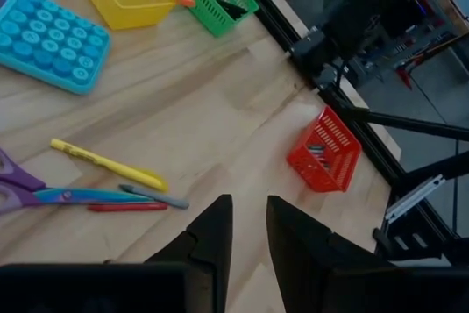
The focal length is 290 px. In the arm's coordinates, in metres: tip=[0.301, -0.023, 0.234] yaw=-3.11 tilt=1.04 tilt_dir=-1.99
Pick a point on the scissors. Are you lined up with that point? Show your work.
Scissors: at (4, 182)
Where the gripper would land if lowered straight down: (93, 281)
Gap right in the image ≈ -0.099 m
Gap up in the image ≈ 0.076 m
Image right, in the arm's axes = (cos(yaw), sin(yaw)) = (cos(-3.11), sin(-3.11)) = (-1.000, -0.032)
Image up, in the arm's axes = (-sin(yaw), cos(yaw)) = (0.032, -1.000)
Move = gap right * image right + gap up * image up = -0.099 * (-1.000, -0.032) + 0.076 * (0.032, -1.000) = (0.101, -0.073) m
Goal = tip + move = (0.301, -0.023) + (0.101, -0.073) = (0.402, -0.096) m
Length of the move = sqrt(0.101^2 + (-0.073)^2) = 0.125 m
Lined up (within 0.02 m)? 0.125 >= 0.02, so no
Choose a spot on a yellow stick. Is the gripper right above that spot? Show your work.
Yellow stick: at (108, 164)
Where the gripper would land if lowered straight down: (93, 281)
Gap right in the image ≈ -0.015 m (as if seen from straight overhead; perspective puts the point's pixel right of the landing spot)
Gap up in the image ≈ 0.122 m
Image right, in the arm's axes = (cos(yaw), sin(yaw)) = (cos(-3.11), sin(-3.11)) = (-1.000, -0.032)
Image up, in the arm's axes = (-sin(yaw), cos(yaw)) = (0.032, -1.000)
Move = gap right * image right + gap up * image up = -0.015 * (-1.000, -0.032) + 0.122 * (0.032, -1.000) = (0.019, -0.122) m
Goal = tip + move = (0.301, -0.023) + (0.019, -0.122) = (0.320, -0.145) m
Length of the move = sqrt(0.019^2 + (-0.122)^2) = 0.123 m
Lined up (within 0.02 m)? 0.123 >= 0.02, so no
